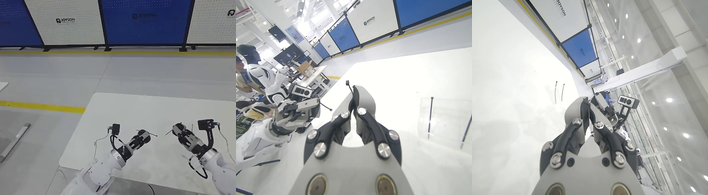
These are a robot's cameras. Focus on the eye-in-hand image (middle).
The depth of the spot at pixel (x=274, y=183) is 116 cm.
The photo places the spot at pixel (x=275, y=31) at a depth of 294 cm.
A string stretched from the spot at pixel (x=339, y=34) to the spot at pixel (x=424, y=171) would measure 339 cm.
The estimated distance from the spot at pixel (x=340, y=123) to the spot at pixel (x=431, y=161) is 23 cm.
